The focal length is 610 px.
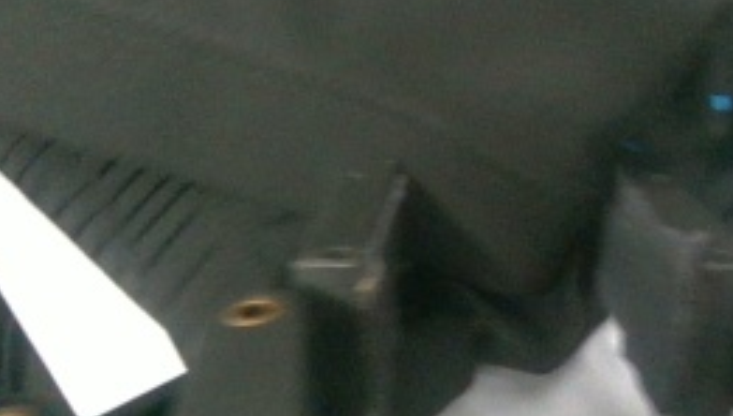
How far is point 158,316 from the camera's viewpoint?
4.29 inches

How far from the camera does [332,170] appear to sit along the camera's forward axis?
102mm

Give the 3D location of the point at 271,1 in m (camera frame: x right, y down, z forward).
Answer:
(-0.018, -0.039, 0.117)

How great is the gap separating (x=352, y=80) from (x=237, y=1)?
1.31 inches

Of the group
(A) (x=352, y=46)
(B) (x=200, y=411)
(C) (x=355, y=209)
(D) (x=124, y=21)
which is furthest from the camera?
(D) (x=124, y=21)

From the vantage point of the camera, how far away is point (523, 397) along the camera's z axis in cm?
10.2

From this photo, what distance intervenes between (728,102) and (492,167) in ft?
0.124

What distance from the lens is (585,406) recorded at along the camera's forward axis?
0.102 meters

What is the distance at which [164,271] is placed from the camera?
0.110m

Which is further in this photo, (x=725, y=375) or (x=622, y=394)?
(x=622, y=394)

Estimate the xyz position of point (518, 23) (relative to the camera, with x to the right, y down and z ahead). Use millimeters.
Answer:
(25, -30, 96)

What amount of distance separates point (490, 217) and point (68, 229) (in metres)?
0.084

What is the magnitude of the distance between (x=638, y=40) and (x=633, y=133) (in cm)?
1.5

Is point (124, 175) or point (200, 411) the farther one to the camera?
point (124, 175)

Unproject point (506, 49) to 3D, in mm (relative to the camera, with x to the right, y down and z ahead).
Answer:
(23, -26, 96)

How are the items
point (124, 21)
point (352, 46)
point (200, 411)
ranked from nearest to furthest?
point (200, 411) < point (352, 46) < point (124, 21)

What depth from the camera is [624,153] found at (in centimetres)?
9.0

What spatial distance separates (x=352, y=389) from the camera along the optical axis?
7.0cm

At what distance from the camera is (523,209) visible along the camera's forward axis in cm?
9.0

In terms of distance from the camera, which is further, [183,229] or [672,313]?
[183,229]

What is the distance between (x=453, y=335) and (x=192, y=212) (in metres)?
0.051

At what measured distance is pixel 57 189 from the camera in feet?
0.424
